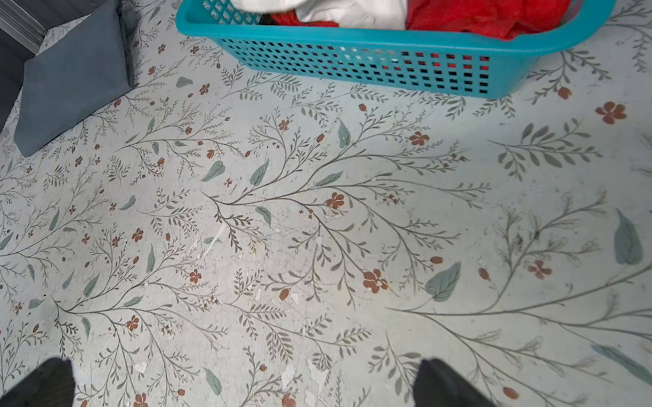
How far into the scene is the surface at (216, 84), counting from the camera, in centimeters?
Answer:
About 44.0 centimeters
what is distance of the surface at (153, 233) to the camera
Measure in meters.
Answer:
About 0.387 meters
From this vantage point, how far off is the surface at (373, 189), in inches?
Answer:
About 13.2 inches
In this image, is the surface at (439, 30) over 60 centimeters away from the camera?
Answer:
No
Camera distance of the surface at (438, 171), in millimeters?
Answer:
About 328 millimeters
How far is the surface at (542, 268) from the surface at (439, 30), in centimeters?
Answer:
About 17.5 centimeters
